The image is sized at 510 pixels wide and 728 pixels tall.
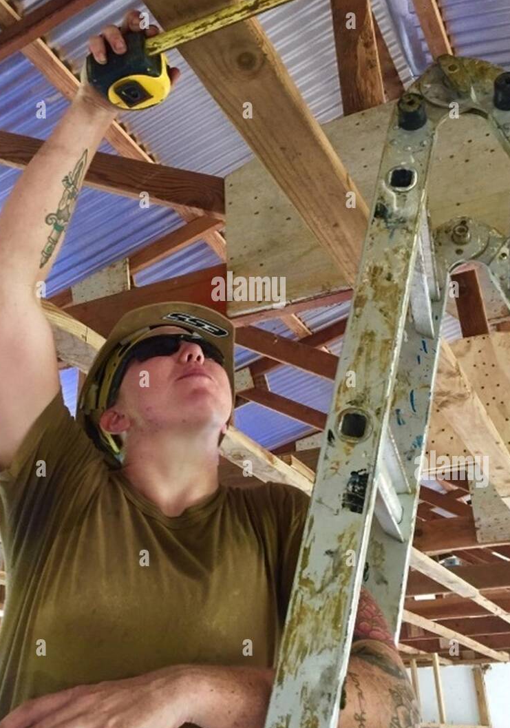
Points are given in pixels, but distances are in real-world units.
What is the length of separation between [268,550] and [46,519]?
430 millimetres

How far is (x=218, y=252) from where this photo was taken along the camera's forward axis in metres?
5.20

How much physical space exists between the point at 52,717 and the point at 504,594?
27.1 feet

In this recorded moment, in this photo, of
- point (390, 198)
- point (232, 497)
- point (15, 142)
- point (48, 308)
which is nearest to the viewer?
point (390, 198)

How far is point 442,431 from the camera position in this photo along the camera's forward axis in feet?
11.9

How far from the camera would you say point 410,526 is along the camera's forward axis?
4.95 ft

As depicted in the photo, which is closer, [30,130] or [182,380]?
[182,380]

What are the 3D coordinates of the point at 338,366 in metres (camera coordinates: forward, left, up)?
(1.14, -0.13, 0.00)

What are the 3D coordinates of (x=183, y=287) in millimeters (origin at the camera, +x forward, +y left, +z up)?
(3083, 294, 315)

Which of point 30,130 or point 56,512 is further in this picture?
point 30,130

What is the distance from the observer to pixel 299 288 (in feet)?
8.58

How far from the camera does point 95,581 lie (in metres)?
1.31

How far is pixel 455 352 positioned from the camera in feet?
11.9

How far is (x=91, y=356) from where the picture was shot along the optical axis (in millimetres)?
2338

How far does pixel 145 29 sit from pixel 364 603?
1082mm

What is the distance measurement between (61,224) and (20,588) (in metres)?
0.71

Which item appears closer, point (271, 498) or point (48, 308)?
point (271, 498)

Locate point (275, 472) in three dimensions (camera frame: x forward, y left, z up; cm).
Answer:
(338, -9, -48)

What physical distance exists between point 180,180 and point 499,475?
177 centimetres

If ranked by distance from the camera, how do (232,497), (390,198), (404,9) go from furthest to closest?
(404,9) > (232,497) > (390,198)

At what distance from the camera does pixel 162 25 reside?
1.15 m

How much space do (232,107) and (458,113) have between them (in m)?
0.42

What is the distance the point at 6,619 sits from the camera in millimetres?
1360
